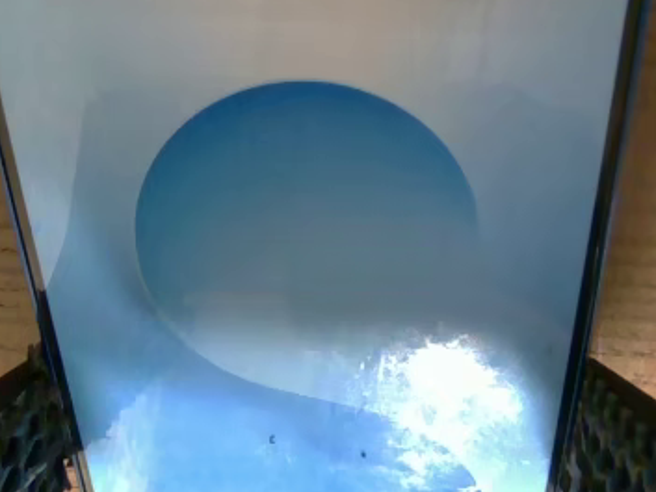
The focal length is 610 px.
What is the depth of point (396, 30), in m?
0.069
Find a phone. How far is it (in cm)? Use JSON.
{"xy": [303, 32], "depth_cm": 7.0}
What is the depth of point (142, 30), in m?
0.070
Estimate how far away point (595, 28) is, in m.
0.069
